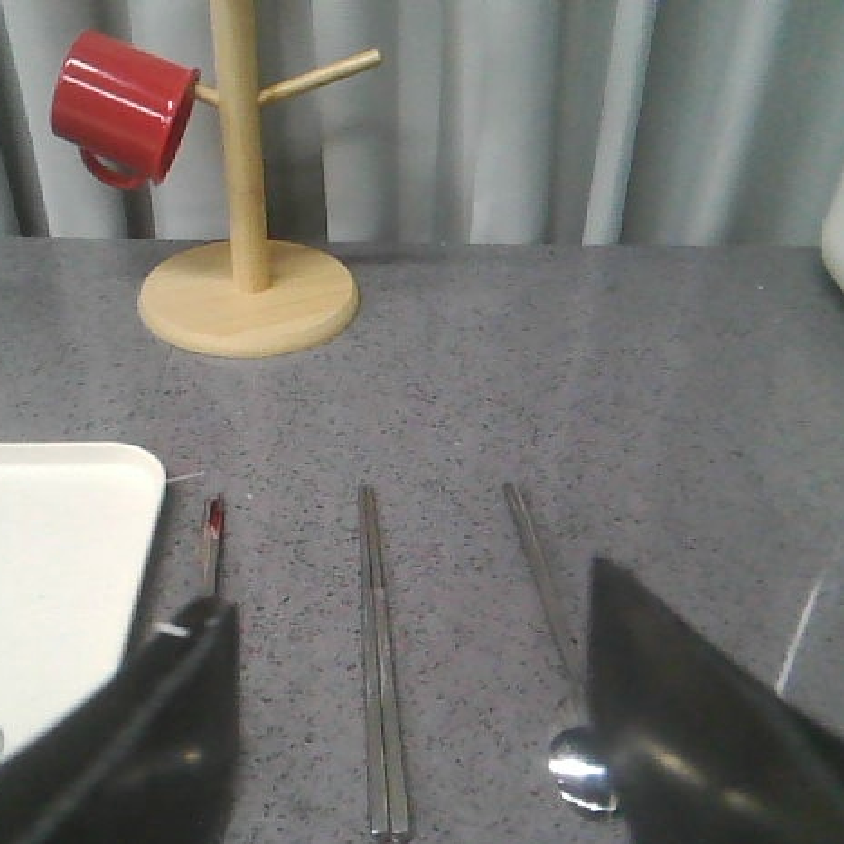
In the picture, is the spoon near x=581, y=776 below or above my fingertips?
below
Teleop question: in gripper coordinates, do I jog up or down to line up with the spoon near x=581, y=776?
down
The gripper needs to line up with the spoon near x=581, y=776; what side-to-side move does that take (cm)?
6.3 centimetres to the right
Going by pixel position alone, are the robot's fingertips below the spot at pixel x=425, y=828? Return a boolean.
false
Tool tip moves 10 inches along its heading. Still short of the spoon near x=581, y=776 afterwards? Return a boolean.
false
